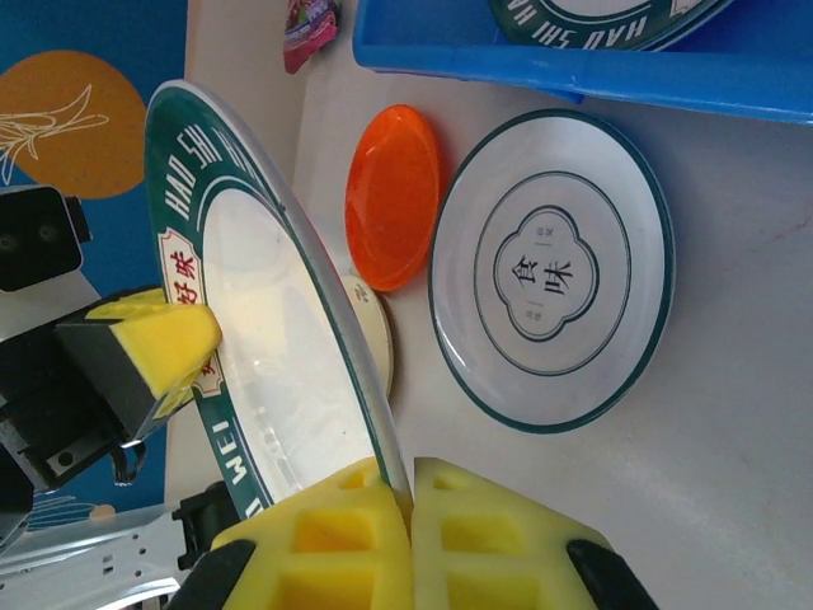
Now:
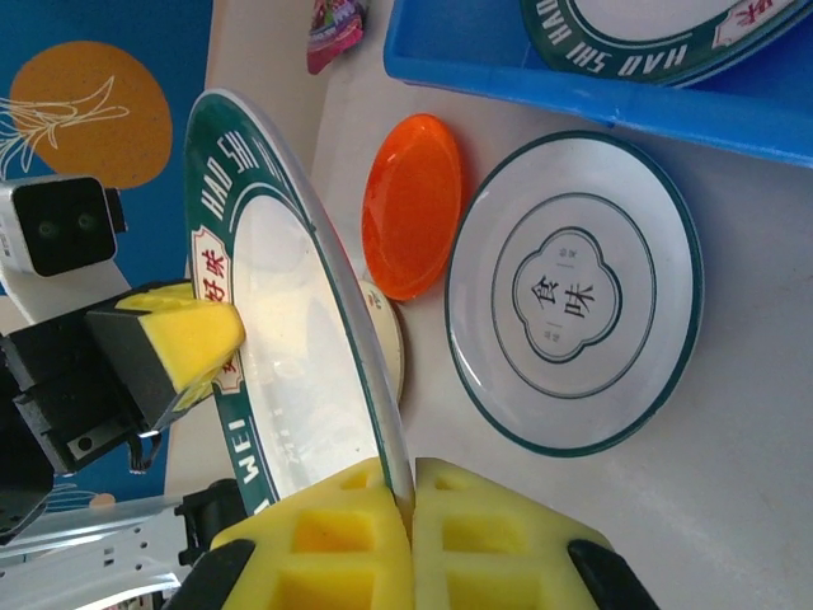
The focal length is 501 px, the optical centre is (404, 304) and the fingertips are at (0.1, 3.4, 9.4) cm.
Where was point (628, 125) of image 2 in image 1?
[584, 91]
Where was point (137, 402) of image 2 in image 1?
[116, 412]
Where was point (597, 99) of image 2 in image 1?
[554, 68]
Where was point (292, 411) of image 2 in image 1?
[276, 408]
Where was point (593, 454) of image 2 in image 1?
[577, 428]
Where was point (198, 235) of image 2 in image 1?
[165, 238]
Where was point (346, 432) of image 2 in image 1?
[333, 425]
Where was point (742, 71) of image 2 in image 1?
[700, 39]
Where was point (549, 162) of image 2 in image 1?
[522, 142]
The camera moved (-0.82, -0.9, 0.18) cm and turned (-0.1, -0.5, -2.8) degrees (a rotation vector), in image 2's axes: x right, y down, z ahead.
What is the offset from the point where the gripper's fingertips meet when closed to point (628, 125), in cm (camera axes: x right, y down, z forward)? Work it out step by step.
Match in image 1: (584, 91)
Lens distortion: small
Corrected for the turn = (584, 91) rotated by (0.1, 0.5, 2.8) degrees = (599, 98)
Disparity in x = 599 − 628 = -29 px
Pixels from centre = 599 − 404 = 195 px
Depth = (focal length × move right − pixels from centre × move ahead) ÷ disparity = (501 × (-0.82) − 195 × 0.18) ÷ (-29) = (-410.82 − 35.1) ÷ (-29) = -445.92 ÷ (-29) = 15.4 cm
Right of the camera ≈ 7.0 cm
Down from the camera ≈ -5.6 cm
Offset = (right, down, depth) − fingertips = (7.0, -5.6, 15.4) − (0.1, 3.4, 9.4) = (6.9, -9.0, 6.0) cm
Would the fingertips close on that exact spot? no
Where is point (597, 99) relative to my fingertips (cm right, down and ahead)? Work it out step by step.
Match in image 1: (554, 68)
Lens distortion: small
Corrected for the turn = (554, 68) rotated by (0.1, 0.5, 2.8) degrees = (570, 74)
Disparity in x = 570 − 597 = -27 px
Pixels from centre = 570 − 404 = 166 px
Depth = (focal length × move right − pixels from centre × move ahead) ÷ disparity = (501 × (-0.82) − 166 × 0.18) ÷ (-27) = (-410.82 − 29.88) ÷ (-27) = -440.7 ÷ (-27) = 16.3 cm
Right of the camera = (x − centre x) × depth ÷ focal length = (597 − 404) × 16.3 ÷ 501 = 6.3 cm
Down from the camera = (y − centre y) × depth ÷ focal length = (99 − 304) × 16.3 ÷ 501 = -6.7 cm
Offset = (right, down, depth) − fingertips = (6.3, -6.7, 16.3) − (0.1, 3.4, 9.4) = (6.2, -10.1, 6.9) cm
Would the fingertips close on that exact spot? no
